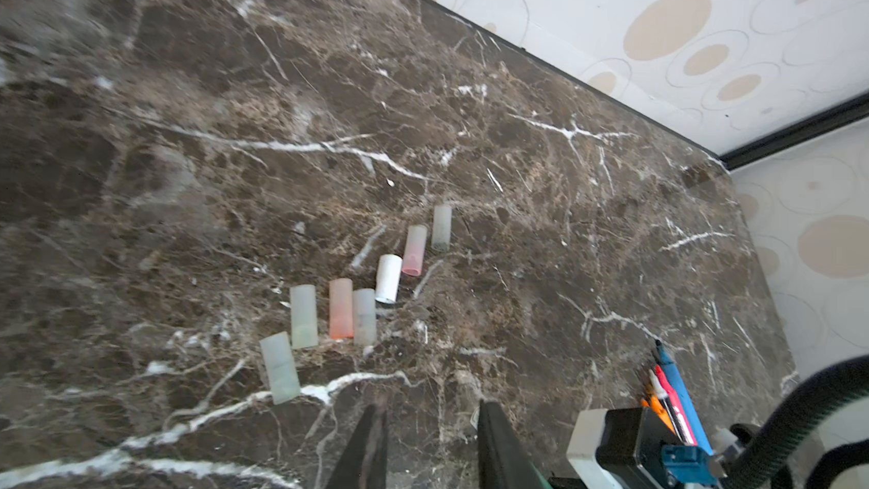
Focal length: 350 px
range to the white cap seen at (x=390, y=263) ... 25.4 cm
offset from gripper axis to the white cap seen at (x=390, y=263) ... Left by 3.0 cm / down by 5.0 cm
